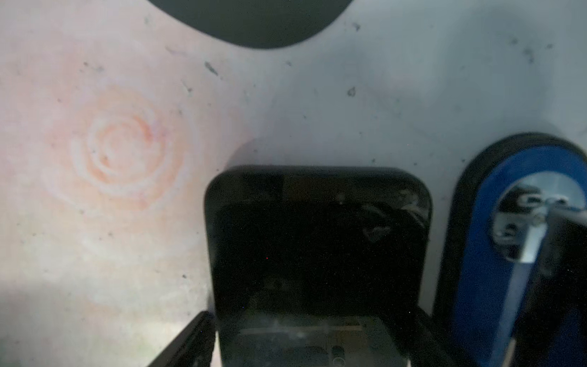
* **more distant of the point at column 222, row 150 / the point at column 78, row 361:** point at column 78, row 361
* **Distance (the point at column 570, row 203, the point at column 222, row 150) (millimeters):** 110
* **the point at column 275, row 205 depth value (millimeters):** 74
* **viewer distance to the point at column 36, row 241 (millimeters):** 95
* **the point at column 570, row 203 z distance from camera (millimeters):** 68
